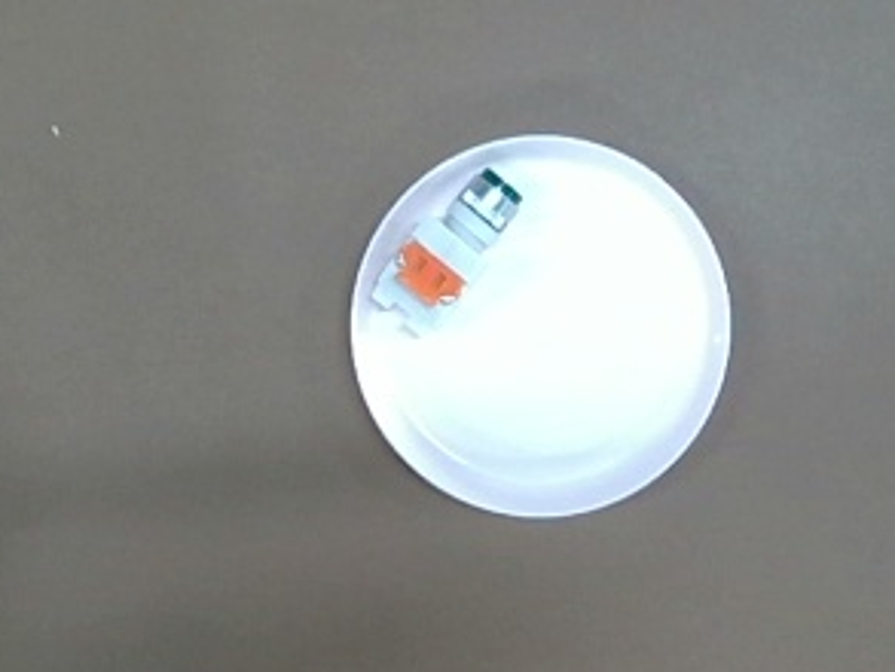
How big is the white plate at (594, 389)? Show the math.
Actual size ≈ 18.6 cm
Edge pixels: (540, 135), (540, 517)
Size in pixels = 517 - 135 = 382 px
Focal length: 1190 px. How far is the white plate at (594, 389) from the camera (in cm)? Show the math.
Depth = focal length × actual size / size in pixels = 1190 × 18.6 / 382 = 57.9 cm
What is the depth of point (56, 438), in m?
0.599
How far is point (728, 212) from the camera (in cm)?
58.2
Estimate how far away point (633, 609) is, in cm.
61.1
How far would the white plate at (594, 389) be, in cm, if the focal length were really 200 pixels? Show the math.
Depth = focal length × actual size / size in pixels = 200 × 18.6 / 382 = 9.7 cm
